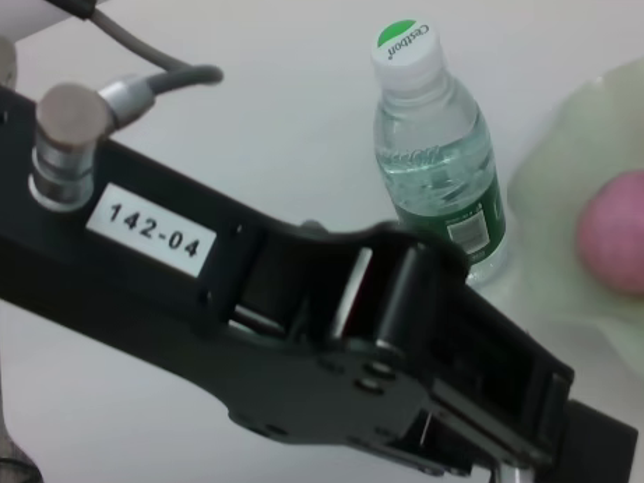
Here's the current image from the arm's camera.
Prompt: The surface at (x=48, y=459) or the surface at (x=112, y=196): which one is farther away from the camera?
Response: Comparing the surface at (x=48, y=459) with the surface at (x=112, y=196), the object at greater depth is the surface at (x=48, y=459).

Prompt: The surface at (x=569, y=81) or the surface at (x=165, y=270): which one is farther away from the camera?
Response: Comparing the surface at (x=569, y=81) with the surface at (x=165, y=270), the object at greater depth is the surface at (x=569, y=81).

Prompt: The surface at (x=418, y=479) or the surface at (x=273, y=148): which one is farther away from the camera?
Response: Comparing the surface at (x=418, y=479) with the surface at (x=273, y=148), the object at greater depth is the surface at (x=273, y=148).

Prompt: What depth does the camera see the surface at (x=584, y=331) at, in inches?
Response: The surface at (x=584, y=331) has a depth from the camera of 18.5 inches.

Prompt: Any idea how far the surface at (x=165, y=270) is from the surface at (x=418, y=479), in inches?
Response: The estimated distance from the surface at (x=418, y=479) to the surface at (x=165, y=270) is 11.3 inches.

